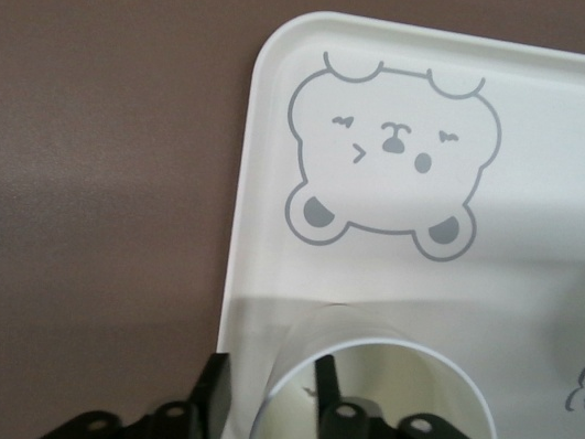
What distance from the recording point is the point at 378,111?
0.20 m

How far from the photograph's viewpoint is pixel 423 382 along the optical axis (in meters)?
0.18

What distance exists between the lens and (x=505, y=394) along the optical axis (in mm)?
213

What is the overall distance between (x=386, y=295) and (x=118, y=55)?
171 millimetres

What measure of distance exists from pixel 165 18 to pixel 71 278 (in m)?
0.13

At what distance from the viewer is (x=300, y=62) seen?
0.20 meters

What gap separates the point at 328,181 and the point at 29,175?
142 mm

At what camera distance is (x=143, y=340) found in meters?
0.21

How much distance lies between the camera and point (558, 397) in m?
0.21

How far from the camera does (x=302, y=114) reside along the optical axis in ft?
0.66

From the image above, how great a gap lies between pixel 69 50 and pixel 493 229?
22.0 cm

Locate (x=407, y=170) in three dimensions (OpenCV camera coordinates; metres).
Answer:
(0.055, -0.023, 0.206)

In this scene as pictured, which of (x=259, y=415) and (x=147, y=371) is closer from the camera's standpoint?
(x=259, y=415)

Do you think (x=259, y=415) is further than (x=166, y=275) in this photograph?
No

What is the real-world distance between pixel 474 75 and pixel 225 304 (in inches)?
6.32

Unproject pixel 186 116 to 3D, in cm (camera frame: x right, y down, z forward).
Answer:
(-5.0, -4.9, 20.5)

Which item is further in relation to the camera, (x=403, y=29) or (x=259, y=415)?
(x=403, y=29)

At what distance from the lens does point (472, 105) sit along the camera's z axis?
20.5cm

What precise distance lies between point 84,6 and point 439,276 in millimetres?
212

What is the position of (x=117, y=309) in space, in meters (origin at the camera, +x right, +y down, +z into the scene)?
(-0.085, 0.044, 0.207)

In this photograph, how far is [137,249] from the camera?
20.6cm
